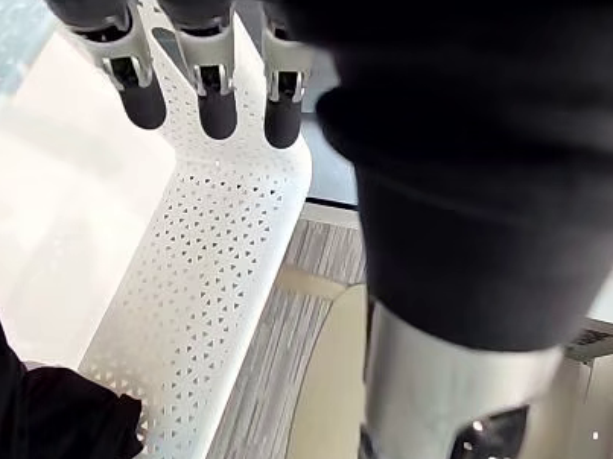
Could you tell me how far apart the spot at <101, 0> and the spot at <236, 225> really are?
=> 32.2 cm
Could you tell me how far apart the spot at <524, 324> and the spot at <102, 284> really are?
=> 37.7 cm
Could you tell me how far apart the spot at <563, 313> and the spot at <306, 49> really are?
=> 9.3 cm
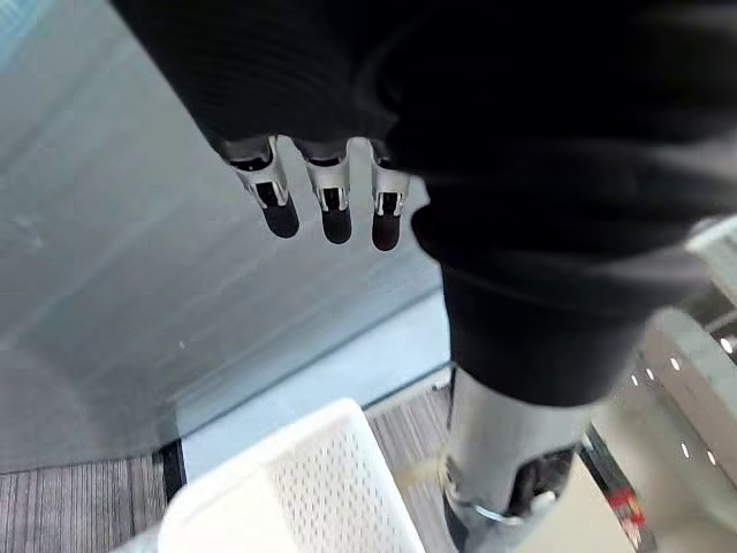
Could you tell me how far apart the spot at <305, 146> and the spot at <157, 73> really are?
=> 12.2 cm
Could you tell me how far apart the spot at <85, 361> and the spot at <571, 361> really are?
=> 46.5 cm
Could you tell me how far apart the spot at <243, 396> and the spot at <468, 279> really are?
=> 82.7 cm
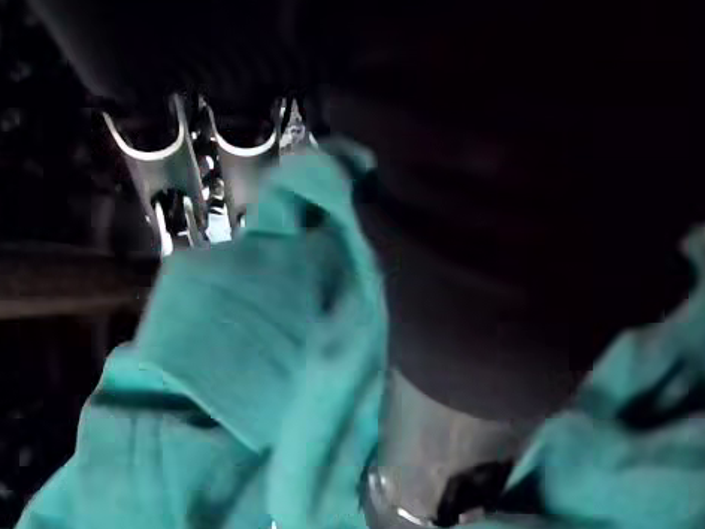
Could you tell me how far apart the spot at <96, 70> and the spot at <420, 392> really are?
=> 6.6 cm
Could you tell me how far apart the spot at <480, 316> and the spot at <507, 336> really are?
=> 0.5 cm
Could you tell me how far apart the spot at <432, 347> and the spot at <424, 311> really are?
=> 0.6 cm
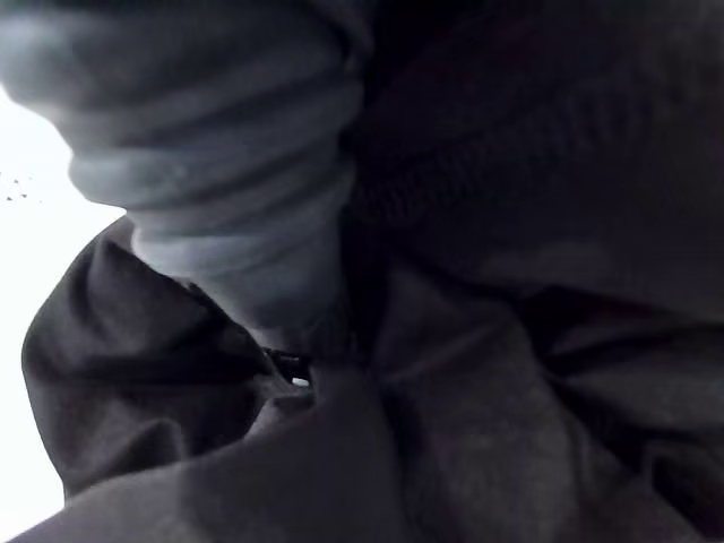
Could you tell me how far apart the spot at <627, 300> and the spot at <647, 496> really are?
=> 4.6 cm
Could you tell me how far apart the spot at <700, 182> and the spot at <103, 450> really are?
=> 16.0 cm
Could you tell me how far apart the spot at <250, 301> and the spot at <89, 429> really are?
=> 6.3 cm
